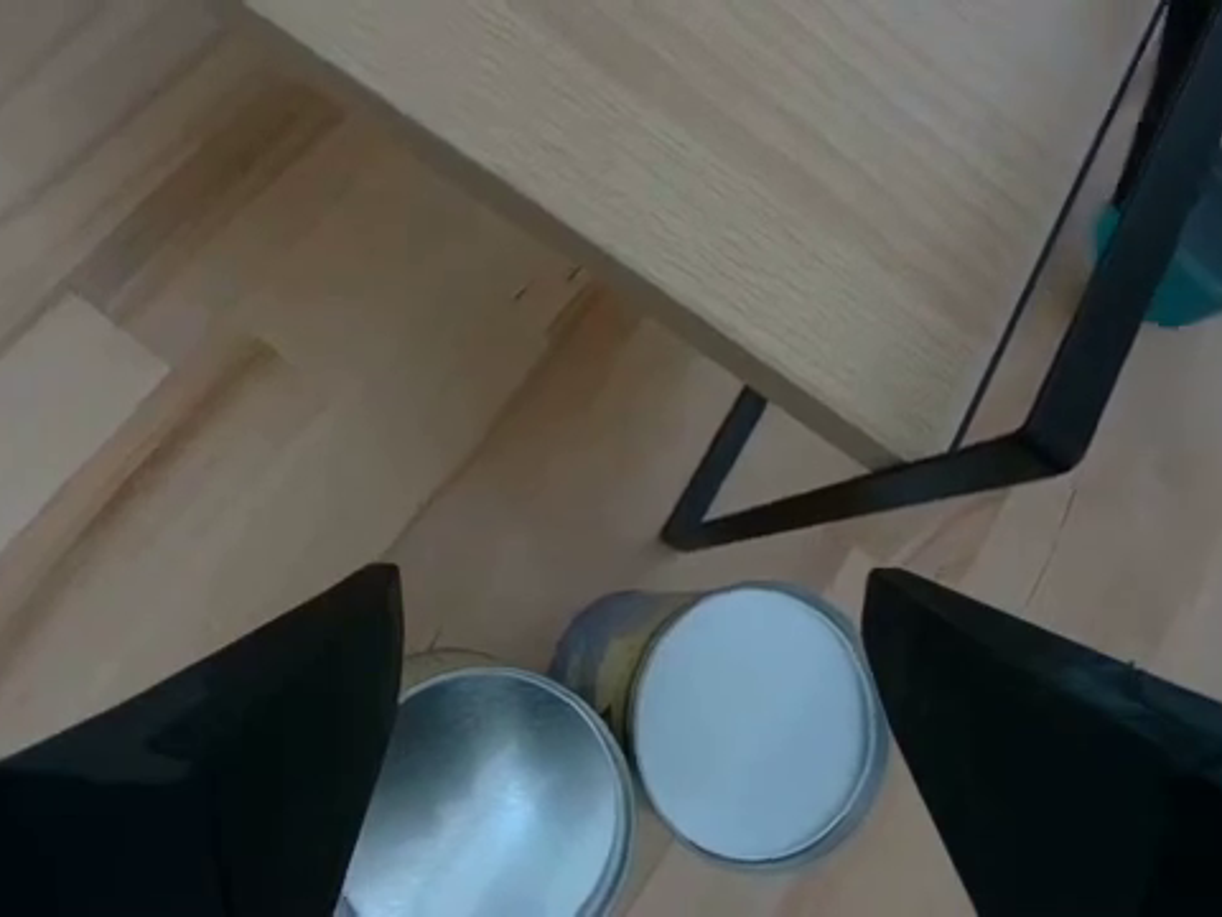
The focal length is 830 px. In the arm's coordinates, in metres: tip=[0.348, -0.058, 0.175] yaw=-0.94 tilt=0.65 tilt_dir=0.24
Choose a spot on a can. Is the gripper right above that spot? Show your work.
Can: at (724, 678)
Where the gripper would land: (460, 645)
Offset right in the image ≈ 0.052 m
Offset up in the image ≈ -0.009 m
Image right, in the arm's axes = (cos(yaw), sin(yaw)) = (cos(-0.94), sin(-0.94)) = (0.590, -0.808)
Image up, in the arm's axes = (-sin(yaw), cos(yaw)) = (0.808, 0.590)
Move = offset right × image right + offset up × image up = 0.052 × (0.590, -0.808) + (-0.009) × (0.808, 0.590) = (0.023, -0.047) m
Target = tip + move = (0.348, -0.058) + (0.023, -0.047) = (0.371, -0.105) m
Length of the move = √(0.023² + (-0.047)²) = 0.052 m
Lined up (within 0.02 m)? 0.052 ≥ 0.02, so no
